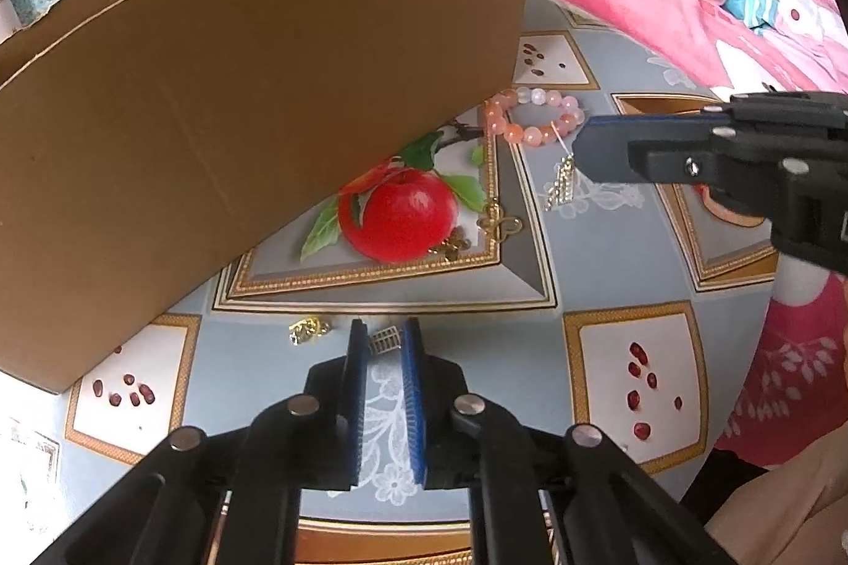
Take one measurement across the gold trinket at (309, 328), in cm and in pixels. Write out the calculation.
True size ≈ 1.5 cm
Edge pixels: (289, 336), (328, 321)
Apparent size = √((328 − 289)² + (336 − 321)²) = 42 px
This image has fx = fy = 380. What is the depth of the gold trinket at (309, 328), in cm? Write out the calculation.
Depth = focal length × true size / apparent size = 380 × 1.5 / 42 = 13.6 cm
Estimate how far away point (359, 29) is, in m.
0.110
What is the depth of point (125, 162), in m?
0.086
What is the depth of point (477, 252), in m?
0.142
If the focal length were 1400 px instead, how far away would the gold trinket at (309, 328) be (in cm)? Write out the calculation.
Depth = focal length × true size / apparent size = 1400 × 1.5 / 42 = 50.0 cm
